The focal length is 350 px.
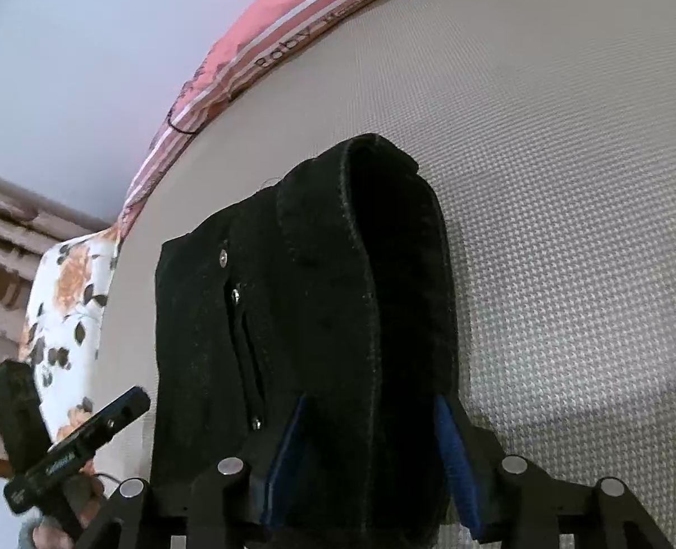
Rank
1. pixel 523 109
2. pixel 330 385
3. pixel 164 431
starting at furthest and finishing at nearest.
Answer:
pixel 164 431
pixel 523 109
pixel 330 385

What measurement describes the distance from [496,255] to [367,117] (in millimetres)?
155

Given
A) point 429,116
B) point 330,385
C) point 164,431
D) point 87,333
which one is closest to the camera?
point 330,385

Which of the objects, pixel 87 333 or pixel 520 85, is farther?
pixel 87 333

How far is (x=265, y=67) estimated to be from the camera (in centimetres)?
41.9

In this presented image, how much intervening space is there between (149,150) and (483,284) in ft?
2.168

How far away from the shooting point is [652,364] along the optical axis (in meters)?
0.081

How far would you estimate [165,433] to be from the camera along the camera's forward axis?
225 mm

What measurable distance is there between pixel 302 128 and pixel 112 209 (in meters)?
1.067

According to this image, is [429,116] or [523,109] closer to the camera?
[523,109]

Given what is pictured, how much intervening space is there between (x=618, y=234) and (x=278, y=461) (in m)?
0.145

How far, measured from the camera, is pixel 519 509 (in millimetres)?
53

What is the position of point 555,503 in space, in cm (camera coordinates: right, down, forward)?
(5.0, 5.2, 5.5)

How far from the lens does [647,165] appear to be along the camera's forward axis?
100 mm

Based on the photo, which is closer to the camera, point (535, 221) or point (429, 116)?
point (535, 221)

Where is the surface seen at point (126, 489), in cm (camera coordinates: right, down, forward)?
(-5.5, 5.1, 6.2)

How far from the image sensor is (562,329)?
11.0 centimetres

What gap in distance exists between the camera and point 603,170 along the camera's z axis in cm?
11.5

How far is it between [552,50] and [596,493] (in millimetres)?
230

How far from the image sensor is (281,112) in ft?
1.133

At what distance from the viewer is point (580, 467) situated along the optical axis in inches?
3.37

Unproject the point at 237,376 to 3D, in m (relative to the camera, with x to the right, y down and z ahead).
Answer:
(-0.051, 0.050, 0.163)

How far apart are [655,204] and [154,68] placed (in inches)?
32.33
